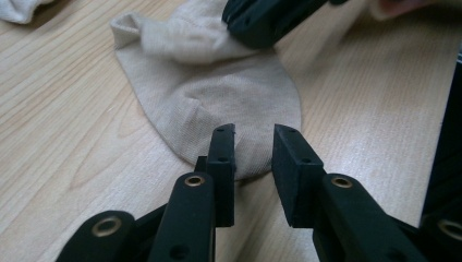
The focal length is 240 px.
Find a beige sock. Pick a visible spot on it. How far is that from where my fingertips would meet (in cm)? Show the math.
Where the fingertips would meet: at (252, 144), depth: about 11.2 cm
Beige sock: at (207, 84), depth: about 10.7 cm
Forward = object depth - fingertip depth = 10.7 - 11.2 = -0.5 cm
Right of the fingertips: about -2.1 cm
Down from the fingertips: about -2.7 cm
Distance = sqrt(forward^2 + right^2 + down^2) = sqrt((-0.5)^2 + (-2.1)^2 + (-2.7)^2) = 3.5 cm
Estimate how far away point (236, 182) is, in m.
0.101
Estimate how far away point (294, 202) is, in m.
0.070
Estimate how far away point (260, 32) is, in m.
0.103
